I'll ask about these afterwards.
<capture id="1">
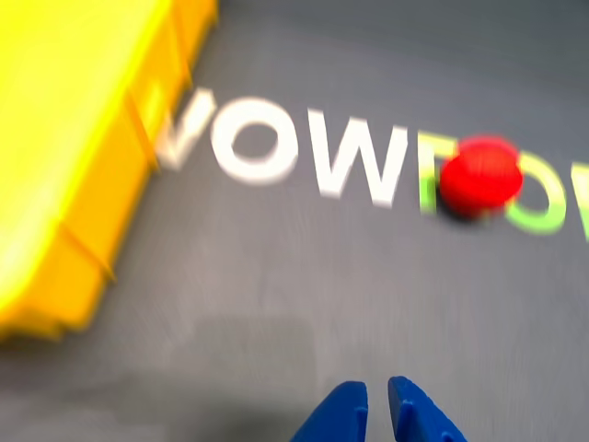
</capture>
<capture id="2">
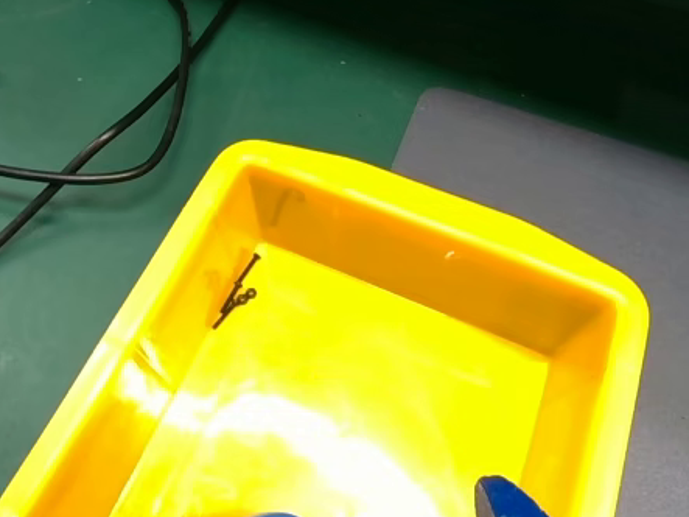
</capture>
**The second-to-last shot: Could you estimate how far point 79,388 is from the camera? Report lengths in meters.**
0.146 meters.

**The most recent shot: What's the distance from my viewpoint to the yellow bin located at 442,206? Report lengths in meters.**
0.188 meters.

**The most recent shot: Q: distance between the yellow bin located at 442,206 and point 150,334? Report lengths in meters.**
0.107 meters.

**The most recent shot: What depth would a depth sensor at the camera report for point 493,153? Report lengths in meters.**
0.257 meters.

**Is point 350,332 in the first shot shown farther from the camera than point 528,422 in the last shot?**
No.

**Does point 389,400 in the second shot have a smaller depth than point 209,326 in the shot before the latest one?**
No.

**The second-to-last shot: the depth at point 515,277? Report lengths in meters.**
0.191 meters.

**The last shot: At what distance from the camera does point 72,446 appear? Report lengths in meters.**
0.158 meters.

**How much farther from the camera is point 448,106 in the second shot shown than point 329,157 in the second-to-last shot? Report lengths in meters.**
0.060 meters.

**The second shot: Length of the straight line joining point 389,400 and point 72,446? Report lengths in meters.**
0.109 meters.

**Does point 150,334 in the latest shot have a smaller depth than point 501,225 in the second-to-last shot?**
Yes.

